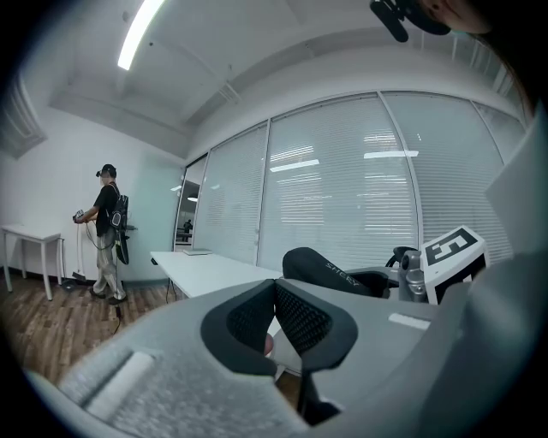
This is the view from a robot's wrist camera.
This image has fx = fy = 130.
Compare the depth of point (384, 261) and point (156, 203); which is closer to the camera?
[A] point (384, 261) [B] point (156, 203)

A

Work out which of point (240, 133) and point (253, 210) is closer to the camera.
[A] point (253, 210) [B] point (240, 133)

A

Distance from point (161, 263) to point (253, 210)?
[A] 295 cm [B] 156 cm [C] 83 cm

C

